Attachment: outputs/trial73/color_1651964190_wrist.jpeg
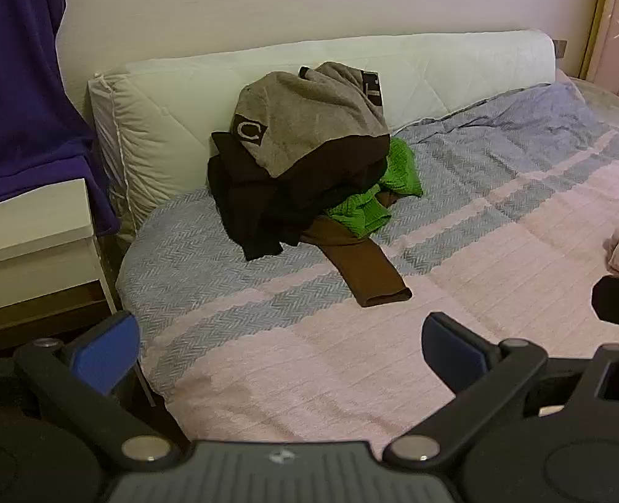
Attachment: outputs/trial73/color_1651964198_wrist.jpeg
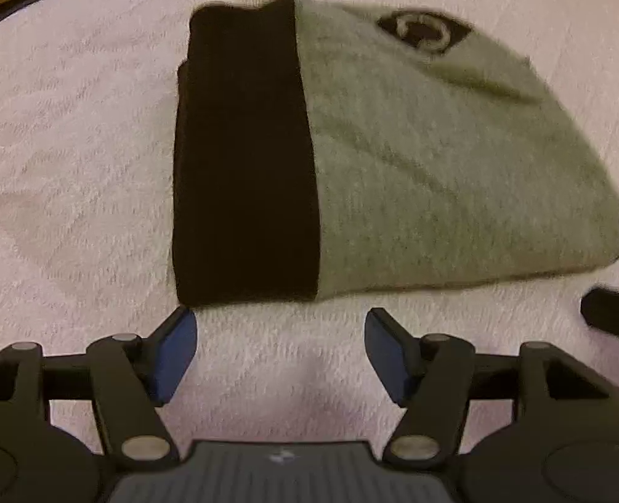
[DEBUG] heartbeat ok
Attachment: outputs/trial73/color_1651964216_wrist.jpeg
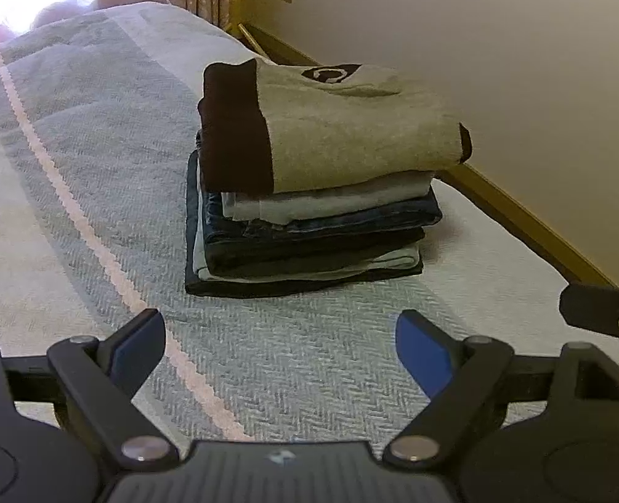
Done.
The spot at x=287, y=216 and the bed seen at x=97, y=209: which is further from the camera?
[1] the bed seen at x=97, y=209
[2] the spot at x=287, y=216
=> 1
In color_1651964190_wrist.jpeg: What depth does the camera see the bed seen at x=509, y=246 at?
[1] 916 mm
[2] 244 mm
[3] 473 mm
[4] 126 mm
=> 1
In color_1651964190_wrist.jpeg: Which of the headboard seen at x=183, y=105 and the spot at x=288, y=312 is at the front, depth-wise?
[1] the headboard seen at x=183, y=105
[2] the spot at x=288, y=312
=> 2
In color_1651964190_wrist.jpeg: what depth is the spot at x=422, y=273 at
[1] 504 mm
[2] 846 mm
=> 2
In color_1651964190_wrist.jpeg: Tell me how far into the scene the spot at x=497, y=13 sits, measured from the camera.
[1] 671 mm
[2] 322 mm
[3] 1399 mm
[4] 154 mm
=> 3
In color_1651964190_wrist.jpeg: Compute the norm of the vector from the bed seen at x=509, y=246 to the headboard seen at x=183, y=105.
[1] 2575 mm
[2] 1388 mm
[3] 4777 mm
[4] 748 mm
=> 4
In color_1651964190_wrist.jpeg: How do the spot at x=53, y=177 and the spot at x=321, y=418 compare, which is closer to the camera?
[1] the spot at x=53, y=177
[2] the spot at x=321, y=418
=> 2
